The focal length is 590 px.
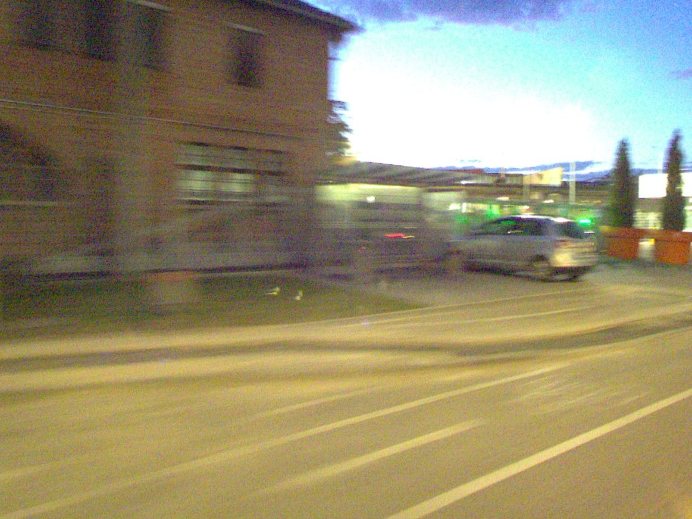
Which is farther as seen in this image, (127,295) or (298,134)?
(298,134)

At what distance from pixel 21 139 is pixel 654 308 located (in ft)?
41.9

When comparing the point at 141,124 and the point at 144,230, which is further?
the point at 141,124

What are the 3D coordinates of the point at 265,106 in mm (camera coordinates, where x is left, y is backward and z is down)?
(2140, -15578, -3921)

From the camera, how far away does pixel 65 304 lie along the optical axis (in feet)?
30.7

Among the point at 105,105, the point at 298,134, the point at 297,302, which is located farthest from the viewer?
the point at 298,134

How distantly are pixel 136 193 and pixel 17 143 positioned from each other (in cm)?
257

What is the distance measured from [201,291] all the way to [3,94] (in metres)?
5.70

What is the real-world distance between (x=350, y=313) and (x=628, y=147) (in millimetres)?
18771

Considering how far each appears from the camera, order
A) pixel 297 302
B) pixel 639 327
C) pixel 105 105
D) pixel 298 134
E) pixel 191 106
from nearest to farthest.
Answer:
1. pixel 639 327
2. pixel 297 302
3. pixel 105 105
4. pixel 191 106
5. pixel 298 134

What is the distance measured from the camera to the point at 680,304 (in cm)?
1138

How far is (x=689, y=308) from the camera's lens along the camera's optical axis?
1092 cm

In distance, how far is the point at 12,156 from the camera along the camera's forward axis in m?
12.0

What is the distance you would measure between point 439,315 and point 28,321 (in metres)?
5.98

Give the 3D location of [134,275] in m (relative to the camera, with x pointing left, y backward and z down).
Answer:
(4.02, -11.36, 0.28)

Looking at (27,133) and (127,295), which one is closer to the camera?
(127,295)

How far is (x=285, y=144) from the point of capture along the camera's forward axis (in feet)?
53.2

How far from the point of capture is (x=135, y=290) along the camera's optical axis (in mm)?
10635

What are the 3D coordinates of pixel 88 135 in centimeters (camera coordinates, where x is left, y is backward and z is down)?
(560, -1282, -259)

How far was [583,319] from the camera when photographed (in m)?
9.45

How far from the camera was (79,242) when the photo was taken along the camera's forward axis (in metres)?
12.8

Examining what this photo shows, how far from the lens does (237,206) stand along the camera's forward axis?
1376cm

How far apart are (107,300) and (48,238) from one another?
12.7 ft
